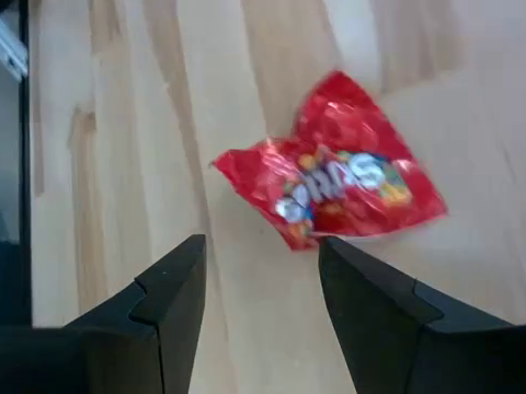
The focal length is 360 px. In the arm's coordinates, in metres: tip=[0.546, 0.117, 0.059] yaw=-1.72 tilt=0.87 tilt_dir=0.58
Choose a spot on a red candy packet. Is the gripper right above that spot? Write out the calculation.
Red candy packet: at (333, 186)
Going straight down, the gripper lands at: (338, 262)
Error right in the image ≈ 0.007 m
Error up in the image ≈ 0.028 m
Image right, in the arm's axes = (cos(yaw), sin(yaw)) = (cos(-1.72), sin(-1.72)) = (-0.149, -0.989)
Image up, in the arm's axes = (-sin(yaw), cos(yaw)) = (0.989, -0.149)
Move = error right × image right + error up × image up = 0.007 × (-0.149, -0.989) + 0.028 × (0.989, -0.149) = (0.027, -0.011) m
Target = tip + move = (0.546, 0.117) + (0.027, -0.011) = (0.573, 0.106) m
Distance to move = √(0.027² + (-0.011)²) = 0.029 m
Lined up (within 0.02 m)? 0.029 ≥ 0.02, so no
